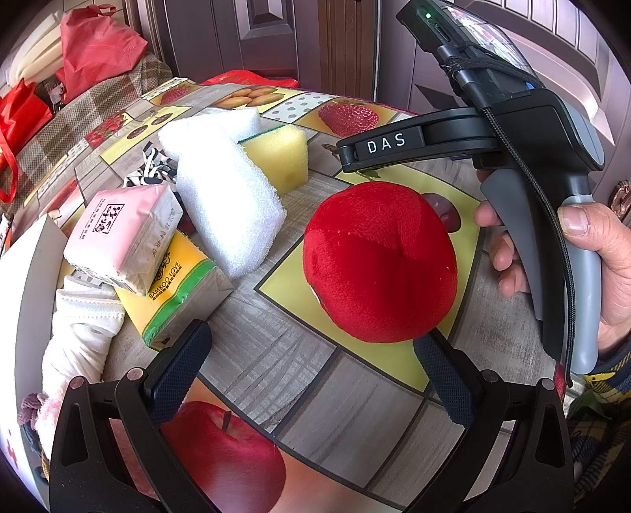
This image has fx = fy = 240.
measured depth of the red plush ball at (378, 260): 7.6 cm
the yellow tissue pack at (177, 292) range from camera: 9.5 cm
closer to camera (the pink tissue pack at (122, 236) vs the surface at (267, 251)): the pink tissue pack at (122, 236)
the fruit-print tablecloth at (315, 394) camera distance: 9.3 cm
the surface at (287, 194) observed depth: 16.3 cm
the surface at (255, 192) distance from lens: 10.5 cm
